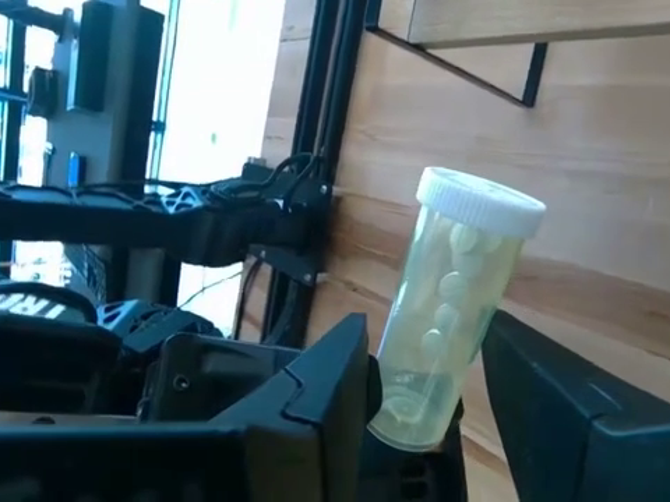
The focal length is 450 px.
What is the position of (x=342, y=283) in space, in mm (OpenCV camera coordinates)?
(11, 38, 533)

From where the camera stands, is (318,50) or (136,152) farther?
(136,152)

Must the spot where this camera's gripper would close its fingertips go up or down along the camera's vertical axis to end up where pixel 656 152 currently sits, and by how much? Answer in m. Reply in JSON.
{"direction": "up", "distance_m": 0.085}

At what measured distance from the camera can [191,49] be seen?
3.12 meters

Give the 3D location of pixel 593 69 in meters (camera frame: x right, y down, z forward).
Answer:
(0.193, -0.136, 0.316)

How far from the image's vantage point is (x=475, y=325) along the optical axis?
0.10 metres

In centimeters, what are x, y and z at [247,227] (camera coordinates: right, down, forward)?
(-9.4, -2.5, 51.2)

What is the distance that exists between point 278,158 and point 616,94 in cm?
43.8

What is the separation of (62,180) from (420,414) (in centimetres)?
106.7

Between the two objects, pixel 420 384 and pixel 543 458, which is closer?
pixel 543 458

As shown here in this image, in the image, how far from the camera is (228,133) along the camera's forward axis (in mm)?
2693

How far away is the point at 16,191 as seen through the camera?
16.55 inches

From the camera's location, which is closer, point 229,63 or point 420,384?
point 420,384

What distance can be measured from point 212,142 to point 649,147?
277.3 centimetres

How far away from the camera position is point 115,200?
0.46 meters

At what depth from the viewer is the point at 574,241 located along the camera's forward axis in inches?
12.76

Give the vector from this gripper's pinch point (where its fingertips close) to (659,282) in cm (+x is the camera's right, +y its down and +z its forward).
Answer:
(19.4, 0.3, 17.1)

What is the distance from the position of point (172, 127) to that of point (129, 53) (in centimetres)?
272.9

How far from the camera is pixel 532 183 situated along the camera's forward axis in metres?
0.35

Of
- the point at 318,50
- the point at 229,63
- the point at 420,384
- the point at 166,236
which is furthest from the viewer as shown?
the point at 229,63

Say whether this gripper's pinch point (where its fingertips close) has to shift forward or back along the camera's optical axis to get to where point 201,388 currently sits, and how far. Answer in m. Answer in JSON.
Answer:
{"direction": "forward", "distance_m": 0.035}

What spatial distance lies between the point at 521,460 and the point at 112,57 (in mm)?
894

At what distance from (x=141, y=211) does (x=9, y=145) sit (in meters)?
3.12

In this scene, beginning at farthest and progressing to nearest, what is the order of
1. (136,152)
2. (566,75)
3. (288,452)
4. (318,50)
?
(136,152) > (318,50) > (566,75) > (288,452)

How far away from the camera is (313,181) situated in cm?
54.3

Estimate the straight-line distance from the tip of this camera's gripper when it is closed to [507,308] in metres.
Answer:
0.29

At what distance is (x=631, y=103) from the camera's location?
11.63 inches
